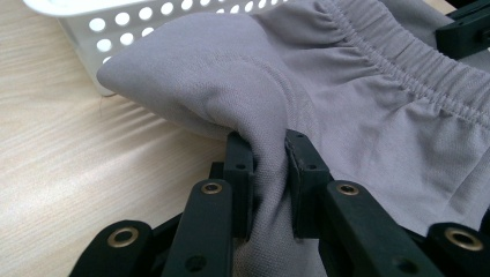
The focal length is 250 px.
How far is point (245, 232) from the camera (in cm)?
7.7
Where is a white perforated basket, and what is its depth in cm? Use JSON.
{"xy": [104, 24], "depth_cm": 14.5}
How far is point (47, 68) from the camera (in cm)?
20.7
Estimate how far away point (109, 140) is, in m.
0.187
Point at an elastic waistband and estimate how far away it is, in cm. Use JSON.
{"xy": [443, 81], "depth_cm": 15.3}
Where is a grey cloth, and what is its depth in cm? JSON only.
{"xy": [313, 67], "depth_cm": 17.6}
